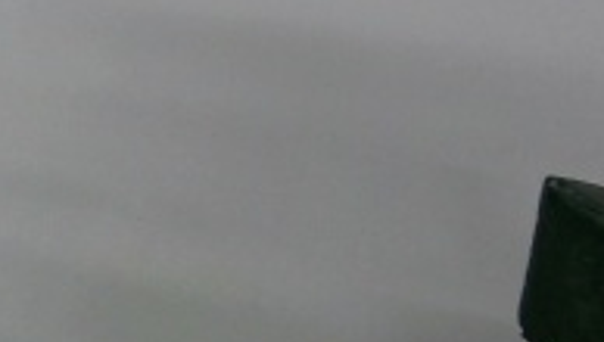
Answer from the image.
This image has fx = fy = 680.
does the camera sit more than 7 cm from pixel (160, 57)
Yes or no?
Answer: yes
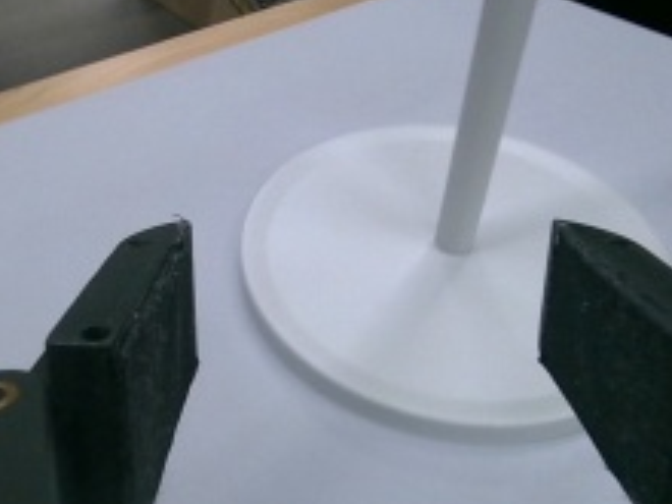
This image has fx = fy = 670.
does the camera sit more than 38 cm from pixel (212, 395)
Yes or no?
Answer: no
